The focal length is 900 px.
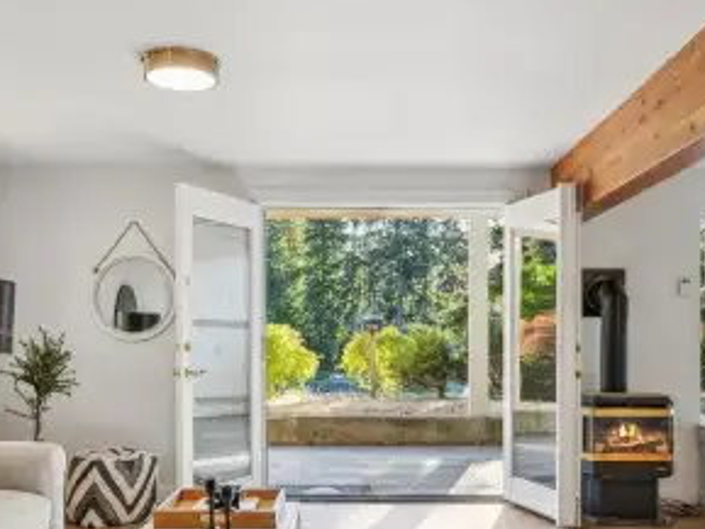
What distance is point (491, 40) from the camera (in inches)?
140

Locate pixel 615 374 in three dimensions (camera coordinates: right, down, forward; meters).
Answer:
(1.69, 0.71, 5.69)

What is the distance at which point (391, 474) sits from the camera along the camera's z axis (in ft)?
23.9

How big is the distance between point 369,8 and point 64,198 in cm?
356

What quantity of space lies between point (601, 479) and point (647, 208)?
1871 millimetres

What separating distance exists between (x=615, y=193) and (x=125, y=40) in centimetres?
258

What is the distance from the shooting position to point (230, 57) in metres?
3.80

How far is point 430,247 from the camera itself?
11979 mm

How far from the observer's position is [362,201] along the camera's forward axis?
6.17 m

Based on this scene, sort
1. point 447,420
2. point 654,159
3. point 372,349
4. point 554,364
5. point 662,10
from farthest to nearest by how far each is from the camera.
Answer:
point 372,349, point 447,420, point 554,364, point 654,159, point 662,10

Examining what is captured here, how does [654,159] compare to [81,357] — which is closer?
[654,159]

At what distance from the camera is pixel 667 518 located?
539 centimetres

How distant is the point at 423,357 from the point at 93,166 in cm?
566

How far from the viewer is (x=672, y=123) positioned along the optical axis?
3.76m

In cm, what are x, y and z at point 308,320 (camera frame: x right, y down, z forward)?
(-59, 78, 1210)

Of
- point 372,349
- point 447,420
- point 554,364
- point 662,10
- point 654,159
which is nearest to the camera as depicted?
point 662,10

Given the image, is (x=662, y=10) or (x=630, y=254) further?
(x=630, y=254)

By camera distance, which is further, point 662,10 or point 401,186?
point 401,186

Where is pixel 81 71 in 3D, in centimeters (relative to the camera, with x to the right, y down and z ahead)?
(-118, -83, 406)

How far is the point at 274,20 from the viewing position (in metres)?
3.38

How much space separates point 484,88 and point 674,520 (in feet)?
9.73

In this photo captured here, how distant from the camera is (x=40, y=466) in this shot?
3656mm

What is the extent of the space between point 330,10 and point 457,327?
8.54 m
